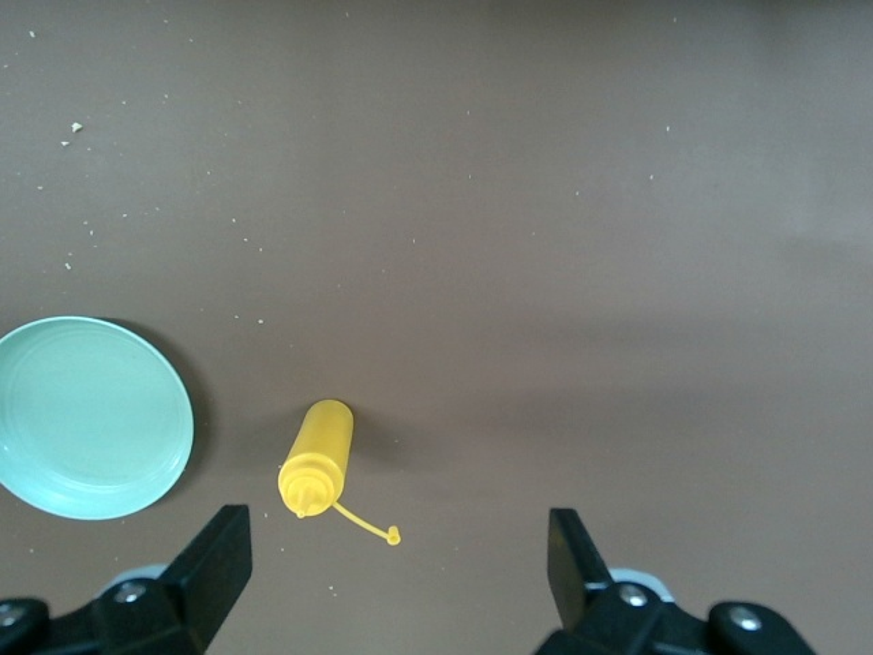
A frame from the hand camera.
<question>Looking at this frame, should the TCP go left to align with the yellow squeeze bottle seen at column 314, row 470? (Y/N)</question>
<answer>Y</answer>
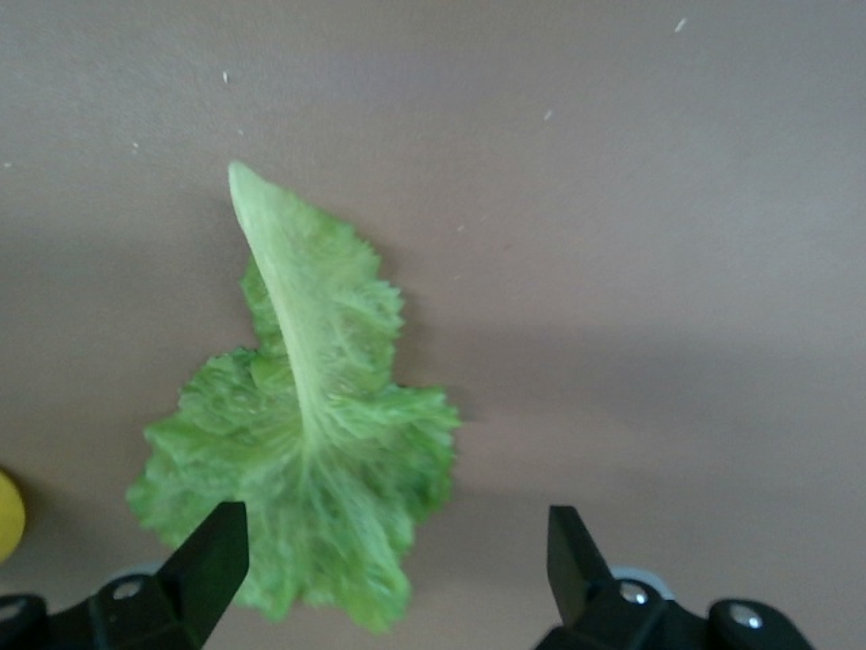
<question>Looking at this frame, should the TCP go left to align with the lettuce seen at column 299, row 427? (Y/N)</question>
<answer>Y</answer>
